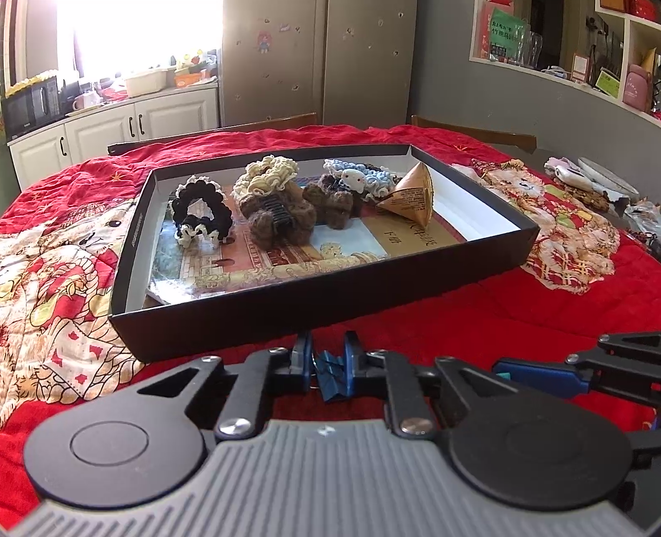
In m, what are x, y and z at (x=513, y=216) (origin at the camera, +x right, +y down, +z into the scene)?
(0.170, -0.048, 0.251)

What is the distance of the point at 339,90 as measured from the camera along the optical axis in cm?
123.8

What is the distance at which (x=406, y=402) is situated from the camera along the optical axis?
0.071 m

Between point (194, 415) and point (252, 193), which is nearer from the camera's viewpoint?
point (194, 415)

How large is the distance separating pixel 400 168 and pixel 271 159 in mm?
185

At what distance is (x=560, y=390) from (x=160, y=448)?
0.172m

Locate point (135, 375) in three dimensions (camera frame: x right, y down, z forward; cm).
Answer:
(-11.0, 6.1, 14.3)

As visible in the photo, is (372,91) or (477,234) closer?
(477,234)

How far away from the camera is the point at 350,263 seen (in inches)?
8.89

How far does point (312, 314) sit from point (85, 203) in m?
0.343

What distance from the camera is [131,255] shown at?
0.599 feet

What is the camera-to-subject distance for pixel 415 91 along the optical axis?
138.0 centimetres

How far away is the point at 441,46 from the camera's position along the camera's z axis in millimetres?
1121

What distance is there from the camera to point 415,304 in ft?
0.662

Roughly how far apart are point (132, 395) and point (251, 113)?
134.2 cm

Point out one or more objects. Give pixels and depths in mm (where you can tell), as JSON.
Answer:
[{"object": "dark blue binder clip", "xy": [331, 375], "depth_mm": 140}, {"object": "folded paper cone", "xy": [410, 197], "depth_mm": 258}, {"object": "black hair tie", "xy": [202, 214]}, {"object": "black box", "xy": [322, 302], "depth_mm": 170}, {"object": "red quilt", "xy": [477, 327], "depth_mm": 188}]

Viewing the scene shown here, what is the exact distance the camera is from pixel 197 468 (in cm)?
4.6

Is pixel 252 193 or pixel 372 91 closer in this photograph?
pixel 252 193
